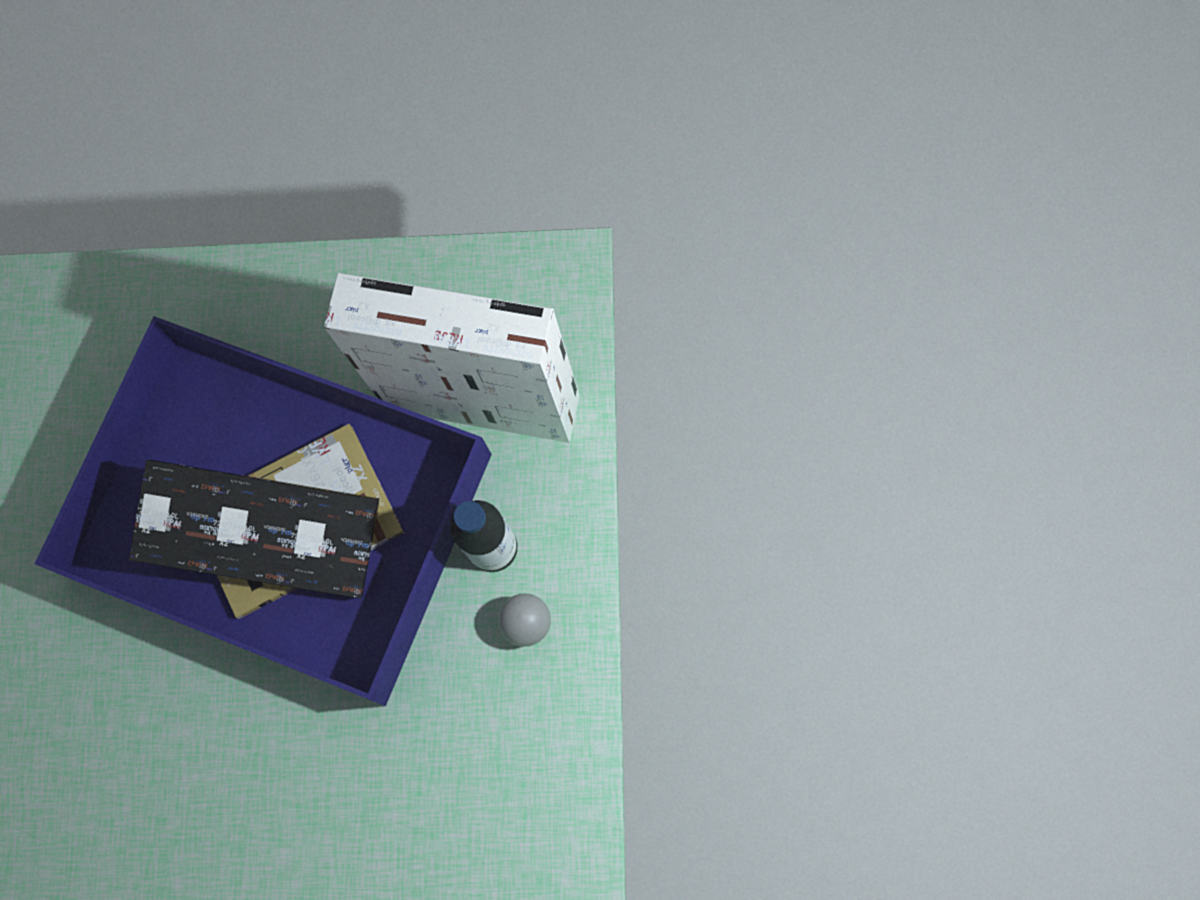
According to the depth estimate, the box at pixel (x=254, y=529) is 1.64 metres from the camera.
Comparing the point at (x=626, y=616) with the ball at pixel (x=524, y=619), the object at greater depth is the point at (x=626, y=616).
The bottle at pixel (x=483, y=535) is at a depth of 1.55 metres.
